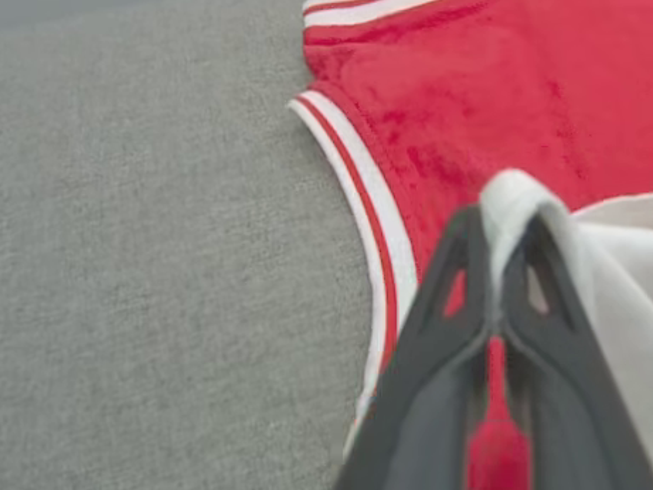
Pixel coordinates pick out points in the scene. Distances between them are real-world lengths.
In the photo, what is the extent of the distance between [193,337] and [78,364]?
0.036 metres

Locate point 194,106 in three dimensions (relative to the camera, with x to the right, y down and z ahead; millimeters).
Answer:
(-56, -62, 315)

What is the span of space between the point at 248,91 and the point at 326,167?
6.6cm

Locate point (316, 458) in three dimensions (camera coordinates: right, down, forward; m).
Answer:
(-0.002, 0.060, 0.206)

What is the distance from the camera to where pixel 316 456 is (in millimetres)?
206

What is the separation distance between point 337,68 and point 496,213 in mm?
220

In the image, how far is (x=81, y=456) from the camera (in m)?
0.222

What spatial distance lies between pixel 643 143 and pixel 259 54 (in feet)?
0.604

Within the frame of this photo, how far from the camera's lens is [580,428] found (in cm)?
6.7

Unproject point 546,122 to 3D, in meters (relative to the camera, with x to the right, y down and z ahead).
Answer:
(0.088, -0.050, 0.265)

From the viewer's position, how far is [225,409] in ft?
0.724

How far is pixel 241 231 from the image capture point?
26.2 cm

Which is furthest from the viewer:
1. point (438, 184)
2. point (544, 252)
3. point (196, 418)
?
point (438, 184)

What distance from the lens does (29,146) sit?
31.7cm

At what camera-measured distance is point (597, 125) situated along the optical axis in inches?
10.27

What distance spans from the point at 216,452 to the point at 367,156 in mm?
116

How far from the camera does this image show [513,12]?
314mm

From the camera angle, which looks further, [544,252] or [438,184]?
[438,184]

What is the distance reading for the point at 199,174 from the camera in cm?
28.5

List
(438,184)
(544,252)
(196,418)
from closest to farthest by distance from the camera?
(544,252) → (196,418) → (438,184)

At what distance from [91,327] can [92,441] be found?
4.0 centimetres
